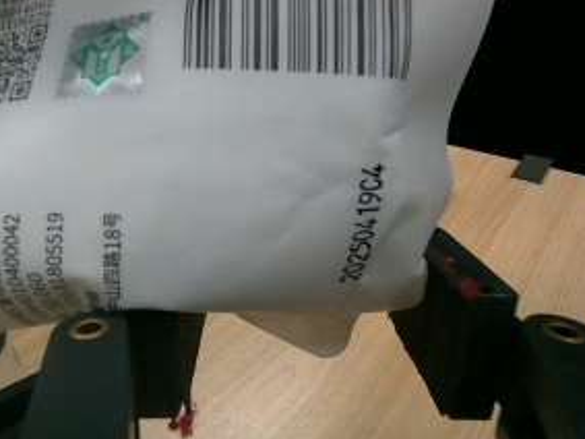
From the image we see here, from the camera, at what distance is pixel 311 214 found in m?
0.065

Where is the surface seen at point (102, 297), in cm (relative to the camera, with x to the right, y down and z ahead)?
(-2.8, 1.2, 6.5)

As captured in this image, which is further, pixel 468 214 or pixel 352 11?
pixel 468 214

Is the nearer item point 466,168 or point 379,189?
point 379,189

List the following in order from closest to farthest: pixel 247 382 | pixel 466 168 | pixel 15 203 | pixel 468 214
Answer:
pixel 15 203
pixel 247 382
pixel 468 214
pixel 466 168

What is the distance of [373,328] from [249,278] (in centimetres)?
16.7

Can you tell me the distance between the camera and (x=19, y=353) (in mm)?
201

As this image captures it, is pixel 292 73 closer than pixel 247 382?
Yes

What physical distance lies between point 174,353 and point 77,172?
1.22 inches

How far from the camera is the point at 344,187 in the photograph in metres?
0.065

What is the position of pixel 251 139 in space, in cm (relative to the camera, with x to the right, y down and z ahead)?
(-0.6, -1.1, 6.2)

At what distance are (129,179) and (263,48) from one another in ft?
0.085

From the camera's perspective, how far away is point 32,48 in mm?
66

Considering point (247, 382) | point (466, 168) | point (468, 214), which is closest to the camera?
point (247, 382)

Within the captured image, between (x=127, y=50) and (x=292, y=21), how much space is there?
24mm

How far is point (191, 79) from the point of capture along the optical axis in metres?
0.061

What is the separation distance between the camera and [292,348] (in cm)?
20.8

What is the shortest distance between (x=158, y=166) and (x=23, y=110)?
0.023 meters

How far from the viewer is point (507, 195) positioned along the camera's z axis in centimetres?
32.8

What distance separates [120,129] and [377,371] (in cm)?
16.9

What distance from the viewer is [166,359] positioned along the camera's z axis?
0.225 feet

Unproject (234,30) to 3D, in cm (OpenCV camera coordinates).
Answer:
(-0.8, -2.6, 6.2)

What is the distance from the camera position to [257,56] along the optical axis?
2.43 inches
